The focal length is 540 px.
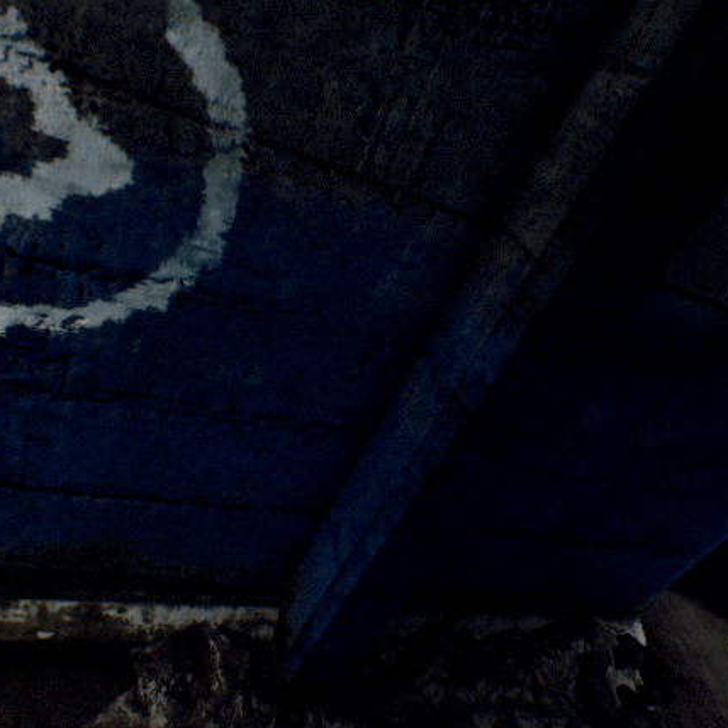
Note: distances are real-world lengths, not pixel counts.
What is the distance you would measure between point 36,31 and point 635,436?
1810mm

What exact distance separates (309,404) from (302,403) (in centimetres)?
2

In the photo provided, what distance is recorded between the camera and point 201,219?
40.5 inches

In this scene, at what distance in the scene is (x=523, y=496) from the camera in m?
1.83

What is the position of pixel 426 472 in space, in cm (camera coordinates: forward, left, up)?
(117, -13, -23)

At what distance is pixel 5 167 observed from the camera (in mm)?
895

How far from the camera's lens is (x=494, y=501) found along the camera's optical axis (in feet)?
5.94

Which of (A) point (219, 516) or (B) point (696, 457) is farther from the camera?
(B) point (696, 457)

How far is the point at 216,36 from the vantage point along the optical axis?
2.83 feet

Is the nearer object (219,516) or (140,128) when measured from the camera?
(140,128)

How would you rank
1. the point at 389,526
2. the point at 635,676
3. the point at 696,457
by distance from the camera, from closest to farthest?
the point at 389,526 < the point at 696,457 < the point at 635,676

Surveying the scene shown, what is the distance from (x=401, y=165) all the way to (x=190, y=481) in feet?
3.15

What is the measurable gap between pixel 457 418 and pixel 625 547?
4.96 ft

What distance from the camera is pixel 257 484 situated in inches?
59.2

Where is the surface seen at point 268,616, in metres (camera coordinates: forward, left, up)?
(1.86, 0.34, -0.89)

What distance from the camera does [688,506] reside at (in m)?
2.11

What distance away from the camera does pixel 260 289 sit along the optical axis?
1.15m

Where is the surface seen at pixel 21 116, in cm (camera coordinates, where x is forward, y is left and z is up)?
(86, 56, 40)

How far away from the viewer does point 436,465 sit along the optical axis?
1.14 meters

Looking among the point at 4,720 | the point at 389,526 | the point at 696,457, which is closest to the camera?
the point at 389,526

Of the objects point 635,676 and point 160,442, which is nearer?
point 160,442

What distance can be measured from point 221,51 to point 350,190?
324 mm

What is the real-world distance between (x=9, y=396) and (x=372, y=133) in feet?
3.12
